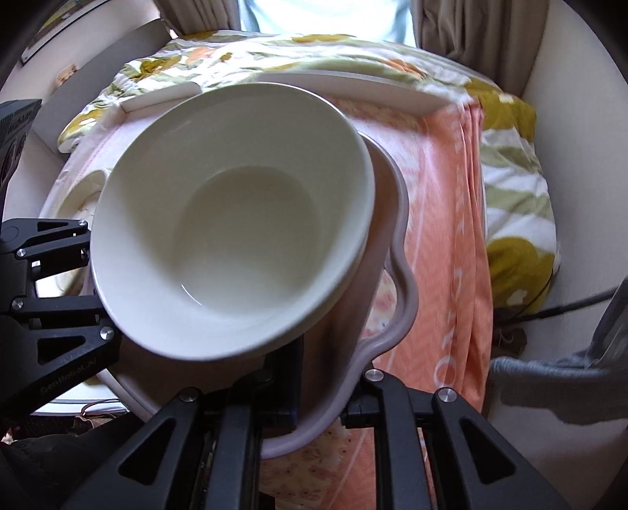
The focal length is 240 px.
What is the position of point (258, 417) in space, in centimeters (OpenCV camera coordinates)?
(-1.8, 4.7, 6.4)

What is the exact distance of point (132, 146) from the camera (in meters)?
0.079

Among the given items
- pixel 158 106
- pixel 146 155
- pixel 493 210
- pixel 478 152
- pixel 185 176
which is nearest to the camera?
pixel 146 155

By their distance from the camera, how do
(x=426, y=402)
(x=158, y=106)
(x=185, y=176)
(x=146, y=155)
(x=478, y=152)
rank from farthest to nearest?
(x=158, y=106), (x=478, y=152), (x=185, y=176), (x=146, y=155), (x=426, y=402)

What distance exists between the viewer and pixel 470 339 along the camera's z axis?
0.381 ft

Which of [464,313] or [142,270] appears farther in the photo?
[464,313]

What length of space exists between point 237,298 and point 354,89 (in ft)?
0.871

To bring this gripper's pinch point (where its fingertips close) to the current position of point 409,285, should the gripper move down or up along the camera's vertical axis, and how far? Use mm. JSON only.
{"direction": "up", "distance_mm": 30}

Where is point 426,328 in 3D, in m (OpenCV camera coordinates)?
(0.077, 0.042, 0.151)

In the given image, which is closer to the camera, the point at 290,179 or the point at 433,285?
the point at 290,179

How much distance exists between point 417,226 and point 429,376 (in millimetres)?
114

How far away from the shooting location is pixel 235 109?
96 mm

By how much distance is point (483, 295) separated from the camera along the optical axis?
119 mm

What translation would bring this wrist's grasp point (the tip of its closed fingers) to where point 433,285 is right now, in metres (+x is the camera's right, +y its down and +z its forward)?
(0.086, -0.024, 0.032)

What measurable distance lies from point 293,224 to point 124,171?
0.091 m

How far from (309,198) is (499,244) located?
40.8 centimetres

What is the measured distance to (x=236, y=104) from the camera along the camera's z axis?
9.4cm

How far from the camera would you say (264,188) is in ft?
0.396

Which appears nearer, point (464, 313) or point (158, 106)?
point (464, 313)

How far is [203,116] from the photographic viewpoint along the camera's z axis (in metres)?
0.094

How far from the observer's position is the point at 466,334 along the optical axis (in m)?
0.118

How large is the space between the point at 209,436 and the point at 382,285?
0.140 m

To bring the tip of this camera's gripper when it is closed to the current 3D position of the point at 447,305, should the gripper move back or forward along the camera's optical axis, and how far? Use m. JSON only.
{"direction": "forward", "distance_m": 0.025}

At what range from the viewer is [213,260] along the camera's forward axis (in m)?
0.116

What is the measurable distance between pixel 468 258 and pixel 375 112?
0.201 meters

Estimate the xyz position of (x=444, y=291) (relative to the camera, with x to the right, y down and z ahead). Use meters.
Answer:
(0.095, 0.018, 0.159)

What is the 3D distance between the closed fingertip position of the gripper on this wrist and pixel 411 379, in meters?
0.074
